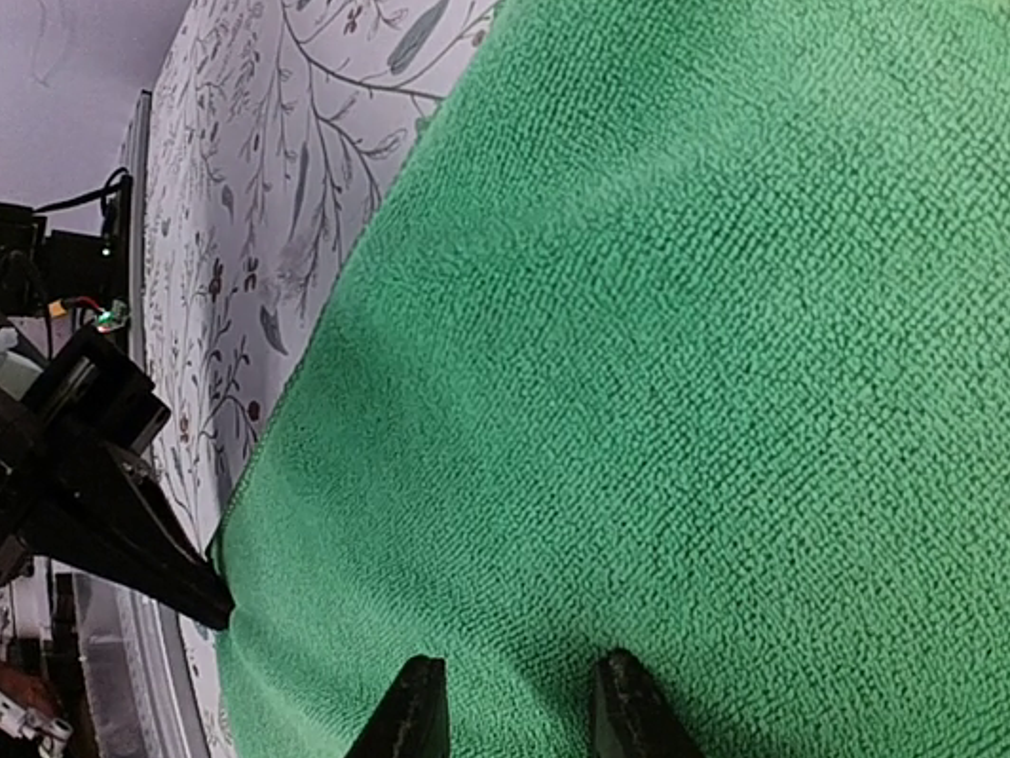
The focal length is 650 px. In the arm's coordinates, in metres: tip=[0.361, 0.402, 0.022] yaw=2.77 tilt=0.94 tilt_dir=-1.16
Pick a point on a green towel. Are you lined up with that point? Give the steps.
Green towel: at (709, 367)
Spot straight below the gripper: (542, 672)
Error right in the picture ≈ 0.033 m
Error up in the picture ≈ 0.046 m
Picture right, in the arm's axes = (cos(yaw), sin(yaw)) = (cos(2.77), sin(2.77)) = (-0.932, 0.363)
Picture up, in the arm's axes = (-sin(yaw), cos(yaw)) = (-0.363, -0.932)
Move = error right × picture right + error up × picture up = 0.033 × (-0.932, 0.363) + 0.046 × (-0.363, -0.932) = (-0.047, -0.031) m
New position = tip + move = (0.361, 0.402) + (-0.047, -0.031) = (0.314, 0.371) m
Length of the move = √((-0.047)² + (-0.031)²) = 0.056 m
Lined up (within 0.02 m)? 0.056 ≥ 0.02, so no
